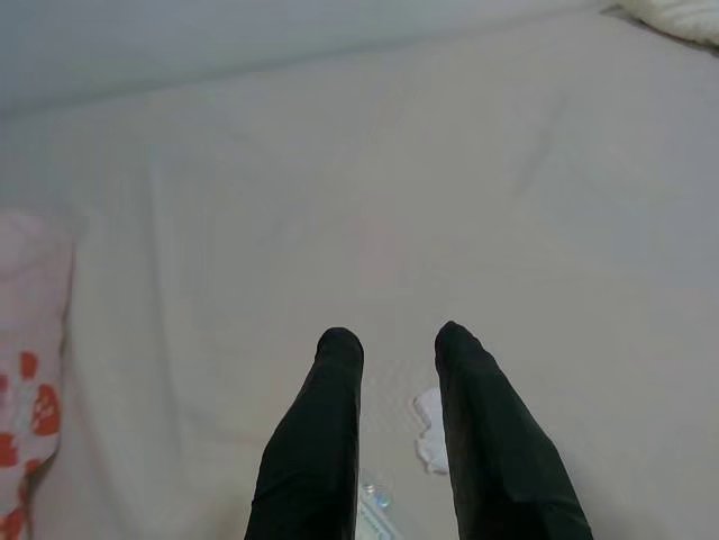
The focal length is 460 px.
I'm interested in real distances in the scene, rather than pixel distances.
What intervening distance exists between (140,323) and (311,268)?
180mm

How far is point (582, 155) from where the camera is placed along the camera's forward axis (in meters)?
0.559

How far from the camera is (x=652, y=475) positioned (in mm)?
330

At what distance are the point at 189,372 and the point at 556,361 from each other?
328 millimetres

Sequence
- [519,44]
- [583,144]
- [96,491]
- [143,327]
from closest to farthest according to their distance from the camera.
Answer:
[96,491]
[143,327]
[583,144]
[519,44]

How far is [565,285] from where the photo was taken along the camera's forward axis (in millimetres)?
440

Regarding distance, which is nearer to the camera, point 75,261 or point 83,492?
point 83,492

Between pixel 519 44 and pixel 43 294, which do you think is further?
pixel 519 44

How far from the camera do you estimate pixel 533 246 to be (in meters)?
0.469

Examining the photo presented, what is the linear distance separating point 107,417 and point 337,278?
244mm

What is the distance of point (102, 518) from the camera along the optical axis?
35.1cm

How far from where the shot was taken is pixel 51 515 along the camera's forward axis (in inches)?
14.03

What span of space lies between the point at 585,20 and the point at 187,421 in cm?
94.9

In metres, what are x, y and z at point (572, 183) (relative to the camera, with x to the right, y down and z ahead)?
(0.244, -0.099, 0.527)

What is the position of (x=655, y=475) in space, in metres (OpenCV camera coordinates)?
(0.213, 0.148, 0.330)

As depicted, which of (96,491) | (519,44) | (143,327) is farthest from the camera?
(519,44)

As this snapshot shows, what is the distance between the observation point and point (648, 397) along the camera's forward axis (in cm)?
36.3

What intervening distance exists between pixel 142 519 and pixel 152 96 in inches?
26.97

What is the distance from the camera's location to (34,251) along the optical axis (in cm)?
46.1

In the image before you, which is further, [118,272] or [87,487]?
[118,272]

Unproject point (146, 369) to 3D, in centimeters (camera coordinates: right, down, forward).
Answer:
(-20.2, 9.3, 42.9)

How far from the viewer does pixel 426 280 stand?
0.460 meters

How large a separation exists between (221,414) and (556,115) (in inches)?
22.23
